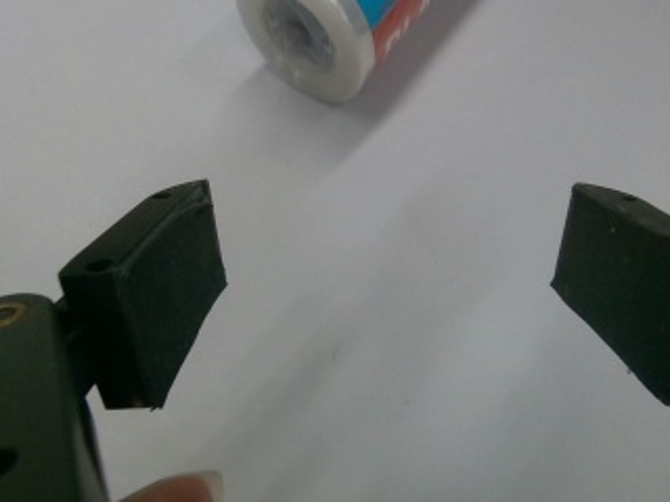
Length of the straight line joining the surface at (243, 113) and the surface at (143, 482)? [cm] The distance is about 14.3 cm.
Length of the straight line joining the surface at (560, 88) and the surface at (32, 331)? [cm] The distance is about 21.4 cm.
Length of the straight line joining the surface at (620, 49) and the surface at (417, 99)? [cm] The distance is about 10.5 cm.
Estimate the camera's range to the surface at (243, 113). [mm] Looks like 198 mm.
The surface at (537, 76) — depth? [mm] Estimated at 202 mm.
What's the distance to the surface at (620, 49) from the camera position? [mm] It's about 208 mm away.
